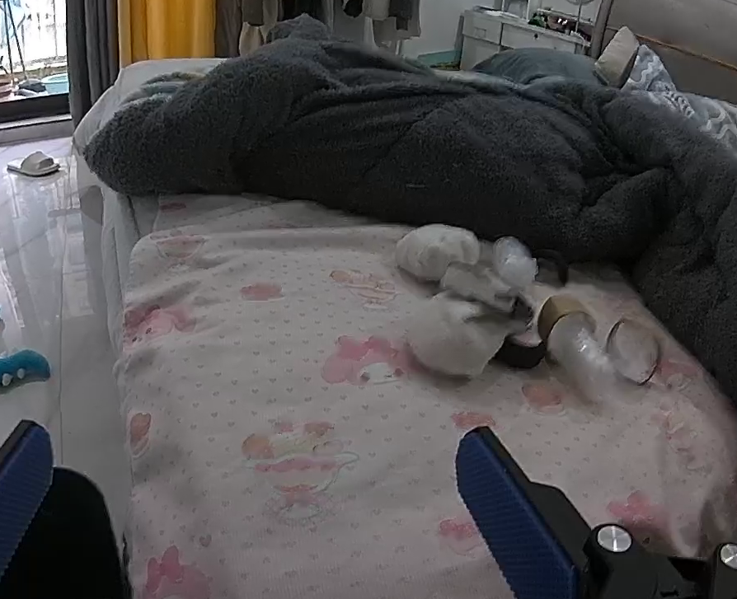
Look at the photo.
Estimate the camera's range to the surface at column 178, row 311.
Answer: about 354 mm
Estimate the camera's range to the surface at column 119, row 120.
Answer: about 446 mm
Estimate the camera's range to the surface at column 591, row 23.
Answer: about 1953 mm
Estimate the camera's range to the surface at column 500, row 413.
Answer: about 305 mm
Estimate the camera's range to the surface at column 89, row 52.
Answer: about 1574 mm
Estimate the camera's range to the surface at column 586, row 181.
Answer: about 547 mm
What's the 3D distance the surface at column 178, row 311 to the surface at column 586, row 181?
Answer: about 465 mm
